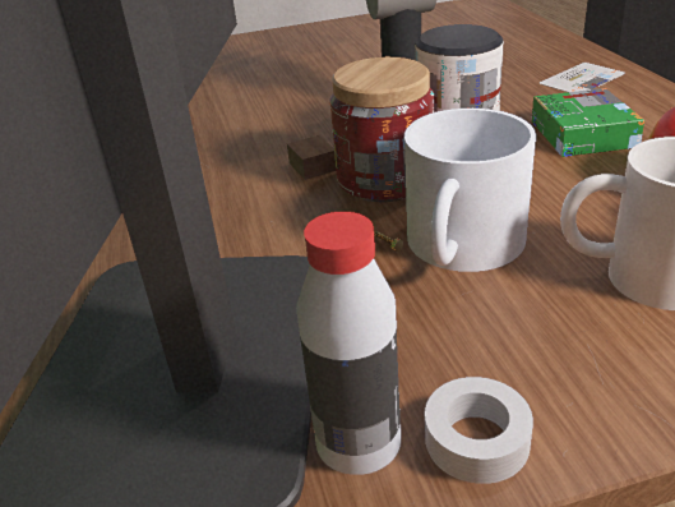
Report the depth value at the spot at 466,13. (in mm) 1004
What's the distance to the block at 311,157 from the camera position? (in mm) 610
Say the depth of the card at 582,78. (in mm) 761
